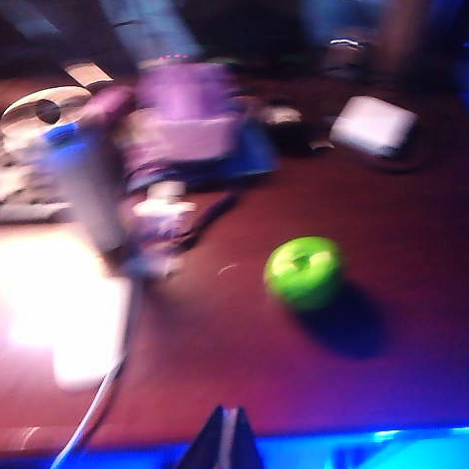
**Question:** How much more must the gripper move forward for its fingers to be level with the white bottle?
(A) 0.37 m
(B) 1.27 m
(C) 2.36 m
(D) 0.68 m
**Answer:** (A)

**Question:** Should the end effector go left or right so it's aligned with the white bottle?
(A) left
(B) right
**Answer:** (A)

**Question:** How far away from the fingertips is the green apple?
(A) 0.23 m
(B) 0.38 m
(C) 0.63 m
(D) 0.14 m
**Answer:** (B)

